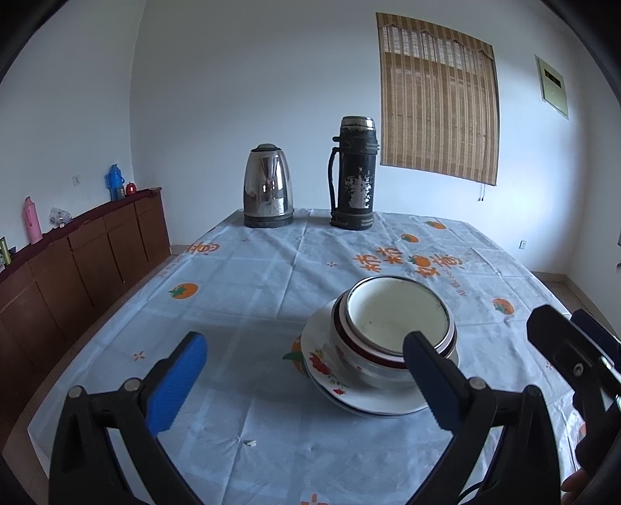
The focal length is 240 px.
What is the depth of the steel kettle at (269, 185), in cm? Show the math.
Real span: about 14.5 cm
Opposite edges: (243, 185), (291, 185)
Span in the image = 291 - 243 = 48 px
Depth = focal length * real span / span in the image = 240 * 14.5 / 48 = 72.5 cm
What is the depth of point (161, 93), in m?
1.611
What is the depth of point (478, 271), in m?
0.456
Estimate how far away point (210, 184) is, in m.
2.024
